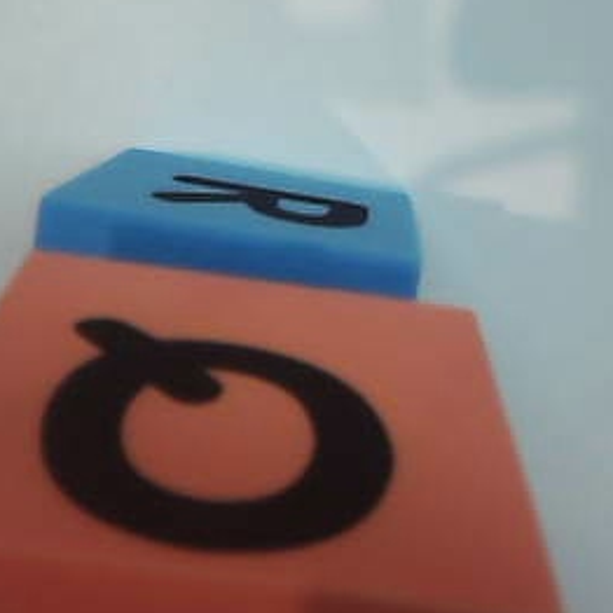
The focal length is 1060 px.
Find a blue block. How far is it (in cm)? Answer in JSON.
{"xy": [237, 225], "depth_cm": 13.8}
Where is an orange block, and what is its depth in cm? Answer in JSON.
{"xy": [204, 515], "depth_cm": 7.8}
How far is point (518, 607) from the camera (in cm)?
7.4
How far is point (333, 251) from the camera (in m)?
0.13
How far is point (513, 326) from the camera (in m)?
0.18
